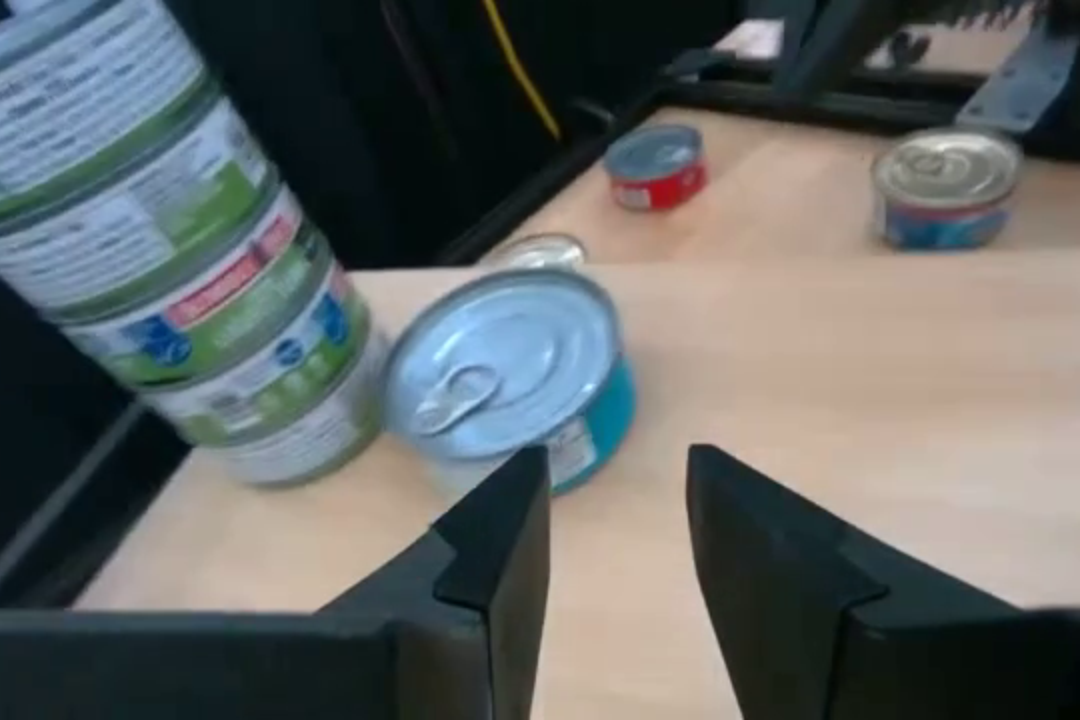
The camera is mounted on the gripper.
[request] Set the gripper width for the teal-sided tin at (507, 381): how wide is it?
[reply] 8.6 centimeters
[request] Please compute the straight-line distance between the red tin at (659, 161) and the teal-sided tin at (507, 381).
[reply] 40.4 centimeters
